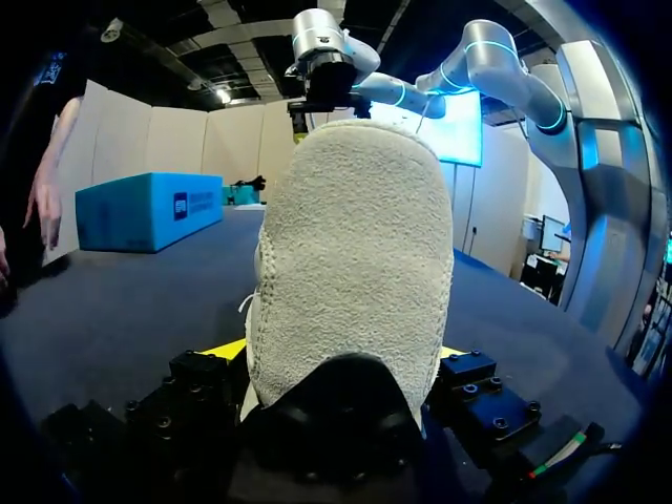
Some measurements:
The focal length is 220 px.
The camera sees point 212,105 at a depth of 395.7 cm.
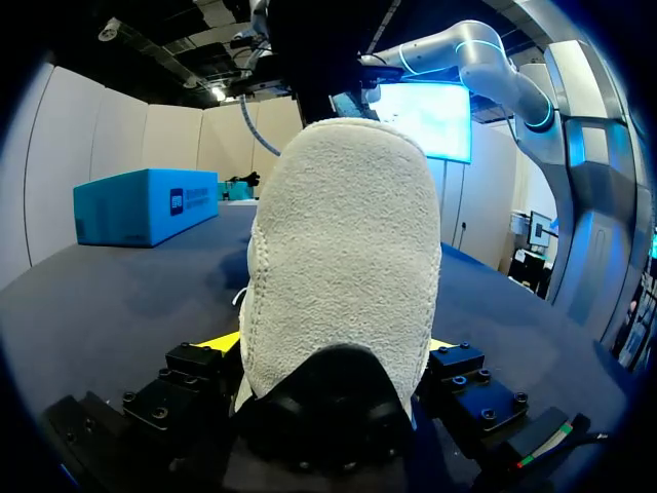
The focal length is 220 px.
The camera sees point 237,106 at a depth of 206.5 cm.
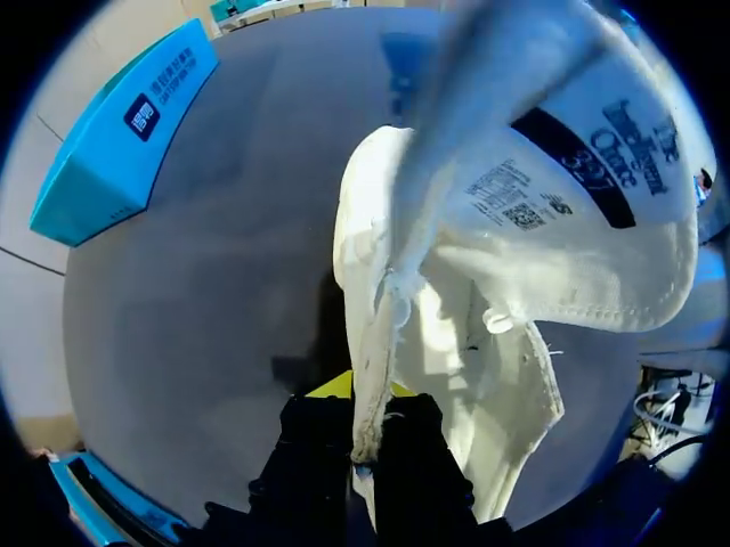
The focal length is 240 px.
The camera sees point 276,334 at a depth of 17.0 cm.
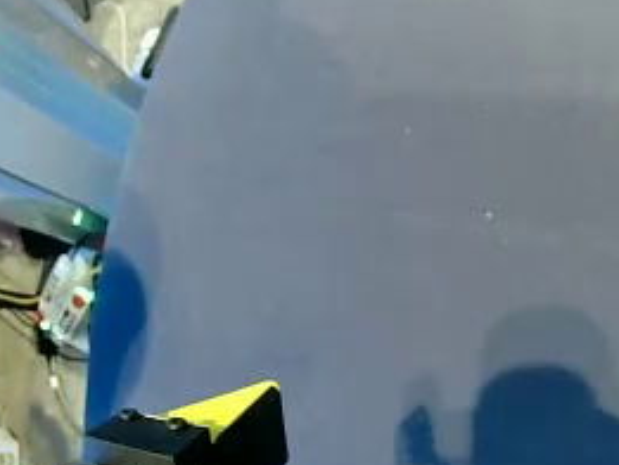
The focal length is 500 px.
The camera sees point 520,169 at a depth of 26.7 cm.
